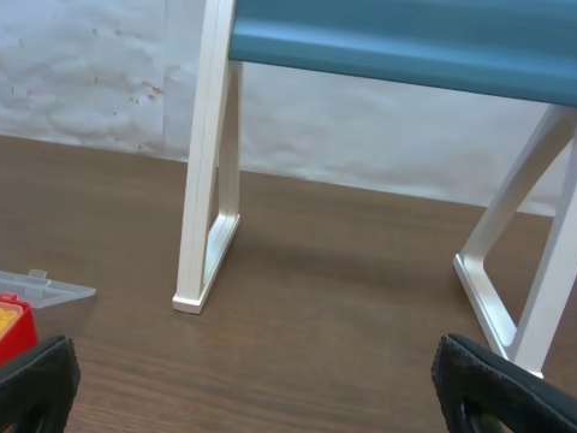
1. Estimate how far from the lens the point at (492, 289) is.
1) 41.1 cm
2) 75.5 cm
1
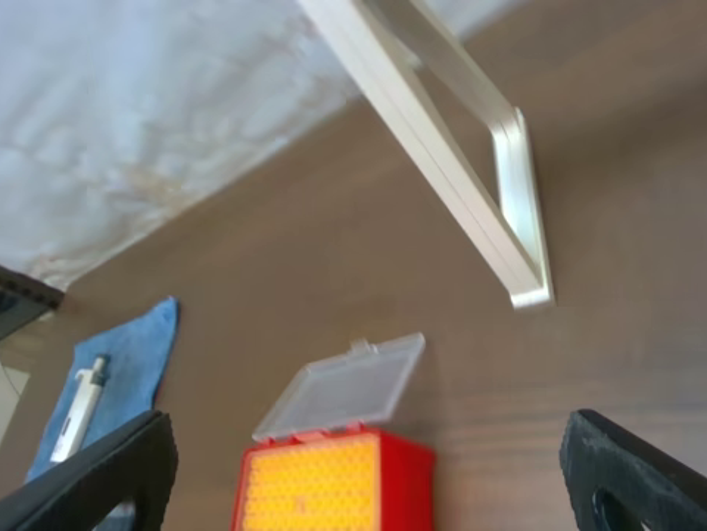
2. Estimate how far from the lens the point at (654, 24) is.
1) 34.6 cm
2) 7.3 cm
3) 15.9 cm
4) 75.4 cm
1
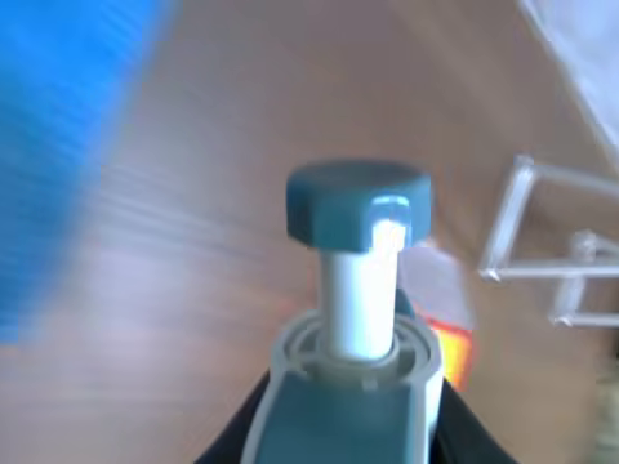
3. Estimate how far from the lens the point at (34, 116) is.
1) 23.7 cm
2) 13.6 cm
1
